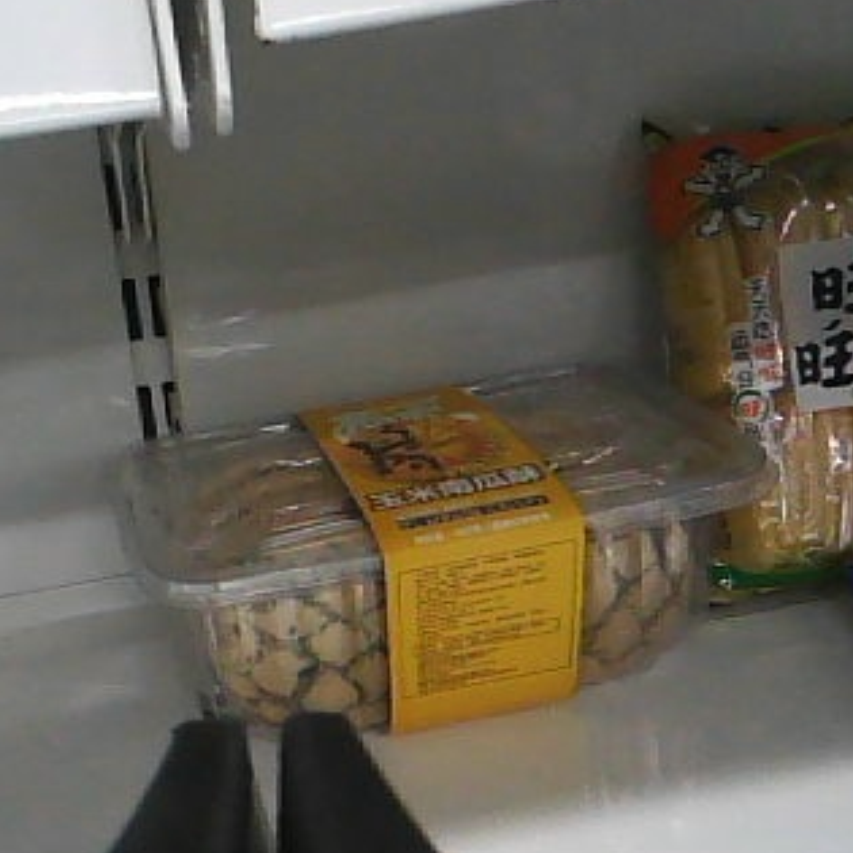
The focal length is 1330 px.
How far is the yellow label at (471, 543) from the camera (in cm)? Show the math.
Physical size ≈ 7.1 cm
Opposite edges: (385, 569), (577, 513)
Apparent size = √((577 − 385)² + (569 − 513)²) = 200 px
Depth = focal length × physical size / apparent size = 1330 × 7.1 / 200 = 47.2 cm
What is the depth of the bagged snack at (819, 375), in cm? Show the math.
Physical size ≈ 18.7 cm
Opposite edges: (795, 127), (838, 567)
Apparent size = √((838 − 795)² + (567 − 127)²) = 442 px
Depth = focal length × physical size / apparent size = 1330 × 18.7 / 442 = 56.3 cm
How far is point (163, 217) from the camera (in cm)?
56.9
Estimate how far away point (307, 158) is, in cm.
56.7
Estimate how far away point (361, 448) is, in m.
0.53
